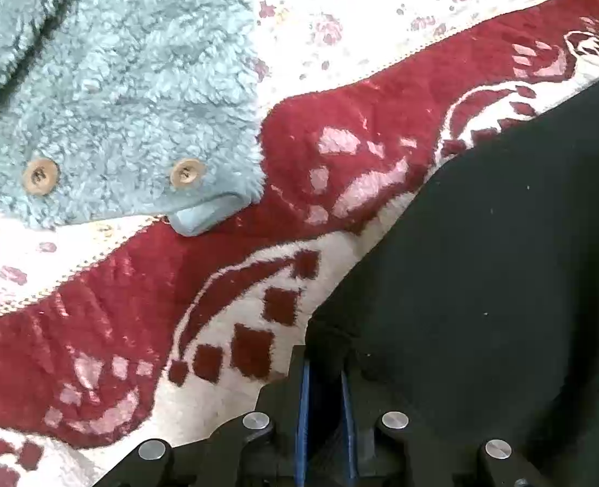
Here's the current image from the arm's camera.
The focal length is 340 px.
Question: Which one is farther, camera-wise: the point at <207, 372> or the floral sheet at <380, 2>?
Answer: floral sheet at <380, 2>

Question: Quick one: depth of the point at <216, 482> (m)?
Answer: 0.054

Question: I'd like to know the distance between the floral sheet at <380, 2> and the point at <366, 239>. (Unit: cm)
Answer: 23.8

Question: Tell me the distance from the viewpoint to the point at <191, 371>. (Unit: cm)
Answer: 20.7

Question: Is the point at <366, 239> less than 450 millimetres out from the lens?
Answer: Yes.

